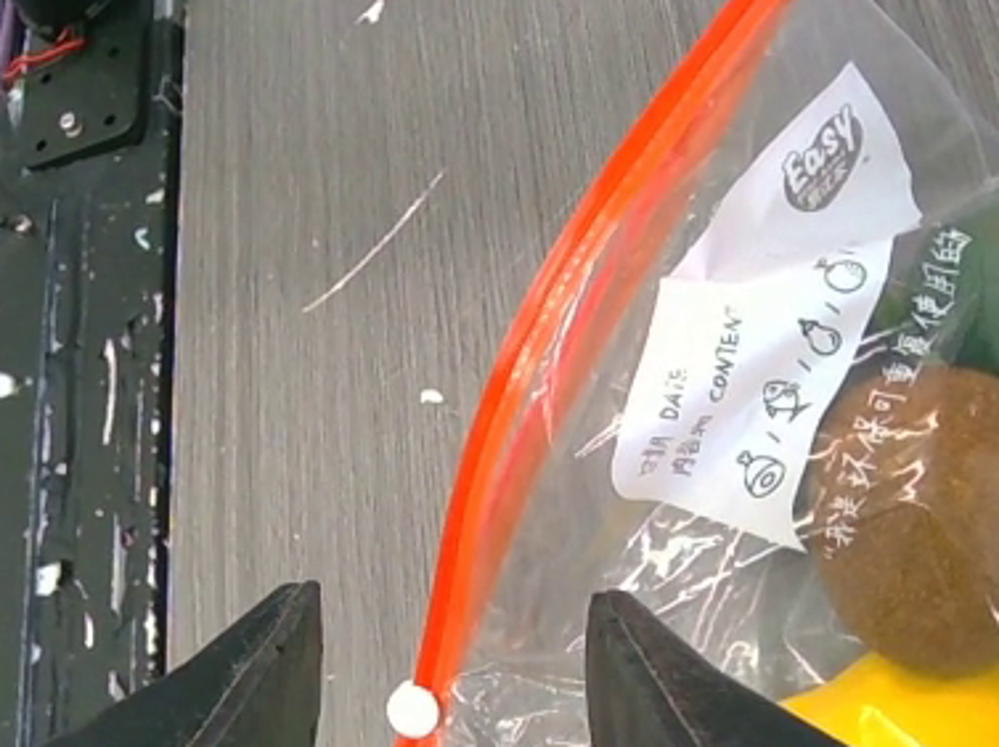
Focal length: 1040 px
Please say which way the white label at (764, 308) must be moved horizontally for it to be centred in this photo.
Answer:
left
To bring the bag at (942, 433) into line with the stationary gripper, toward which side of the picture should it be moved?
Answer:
left
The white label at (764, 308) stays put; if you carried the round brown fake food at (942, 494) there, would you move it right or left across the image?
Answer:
left
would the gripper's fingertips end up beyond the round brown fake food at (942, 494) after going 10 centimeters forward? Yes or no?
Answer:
yes
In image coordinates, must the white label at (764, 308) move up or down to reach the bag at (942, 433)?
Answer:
down
